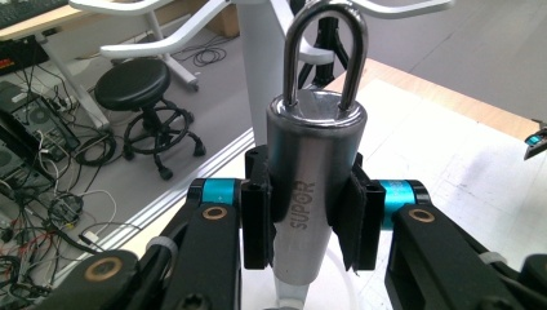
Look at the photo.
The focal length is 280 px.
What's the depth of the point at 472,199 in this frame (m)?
0.491 m or so.
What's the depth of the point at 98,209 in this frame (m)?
1.279 m or so.
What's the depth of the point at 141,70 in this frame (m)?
1.165 m or so.
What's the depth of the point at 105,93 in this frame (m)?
1.083 m or so.
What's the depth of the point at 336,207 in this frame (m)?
0.095 m or so.
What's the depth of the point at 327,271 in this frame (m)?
0.416 m or so.
